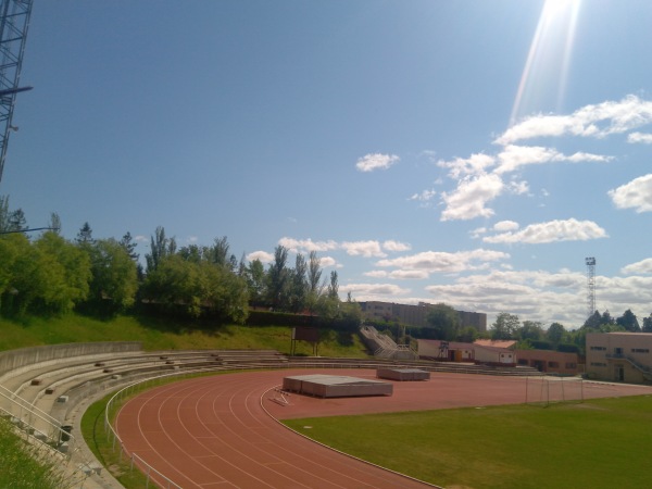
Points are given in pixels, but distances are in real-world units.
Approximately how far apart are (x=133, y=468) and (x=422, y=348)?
6606cm

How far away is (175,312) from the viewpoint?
187 feet

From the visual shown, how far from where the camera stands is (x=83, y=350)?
115ft

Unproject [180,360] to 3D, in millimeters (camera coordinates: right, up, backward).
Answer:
(-13469, -10745, -43594)

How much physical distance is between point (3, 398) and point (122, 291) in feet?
107

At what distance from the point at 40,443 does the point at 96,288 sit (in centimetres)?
3884

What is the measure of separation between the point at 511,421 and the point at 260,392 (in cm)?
1697

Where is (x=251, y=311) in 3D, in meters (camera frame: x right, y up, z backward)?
(-10.32, -9.27, -65.12)

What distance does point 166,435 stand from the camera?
20.3 metres

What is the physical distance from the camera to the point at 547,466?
19.0 m

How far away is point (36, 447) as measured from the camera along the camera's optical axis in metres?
12.6

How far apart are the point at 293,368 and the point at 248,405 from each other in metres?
23.5

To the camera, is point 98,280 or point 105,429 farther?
point 98,280

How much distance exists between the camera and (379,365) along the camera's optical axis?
61.1m

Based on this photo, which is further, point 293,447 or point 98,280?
point 98,280

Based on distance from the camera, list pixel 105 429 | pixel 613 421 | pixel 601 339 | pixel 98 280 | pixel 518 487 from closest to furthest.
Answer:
pixel 518 487 → pixel 105 429 → pixel 613 421 → pixel 98 280 → pixel 601 339

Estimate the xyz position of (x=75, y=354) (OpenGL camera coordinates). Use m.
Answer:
(-18.12, -7.98, -33.97)

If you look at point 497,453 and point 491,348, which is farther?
point 491,348

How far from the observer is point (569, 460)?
66.0 feet

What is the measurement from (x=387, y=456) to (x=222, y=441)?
698 cm

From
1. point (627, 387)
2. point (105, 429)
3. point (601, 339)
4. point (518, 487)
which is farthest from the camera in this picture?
point (601, 339)

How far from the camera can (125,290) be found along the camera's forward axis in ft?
164

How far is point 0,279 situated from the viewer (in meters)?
32.8
